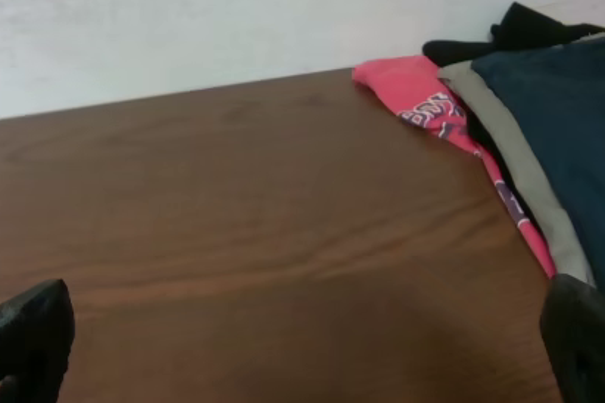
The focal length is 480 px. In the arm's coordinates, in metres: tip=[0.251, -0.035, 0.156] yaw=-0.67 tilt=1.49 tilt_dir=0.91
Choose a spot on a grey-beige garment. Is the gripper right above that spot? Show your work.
Grey-beige garment: pixel (549, 206)
Going straight down, the gripper lands: below the image
Offset right in the image ~ 0.145 m
Offset up in the image ~ 0.186 m
Image right, in the arm's axes = (cos(yaw), sin(yaw)) = (cos(-0.67), sin(-0.67)) = (0.784, -0.621)
Image up, in the arm's axes = (-sin(yaw), cos(yaw)) = (0.621, 0.784)
Move = offset right * image right + offset up * image up = 0.145 * (0.784, -0.621) + 0.186 * (0.621, 0.784) = (0.229, 0.056) m
Goal = tip + move = (0.251, -0.035) + (0.229, 0.056) = (0.480, 0.021) m
Length of the move = sqrt(0.229**2 + 0.056**2) = 0.236 m
Lined up (within 0.02 m)? 0.236 >= 0.02, so no
